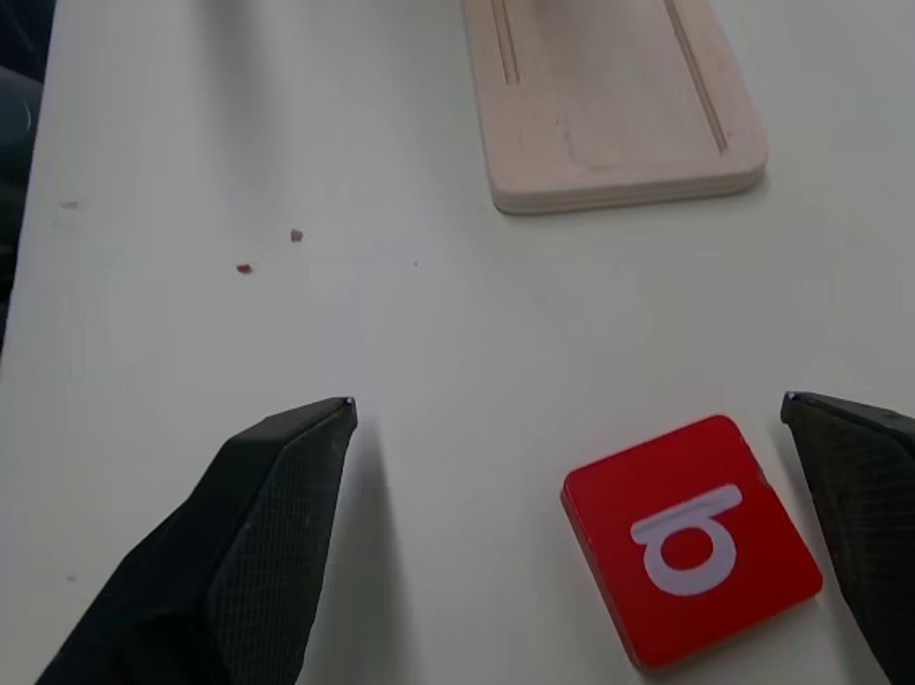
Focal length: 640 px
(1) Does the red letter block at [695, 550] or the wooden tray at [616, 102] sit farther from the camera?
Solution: the wooden tray
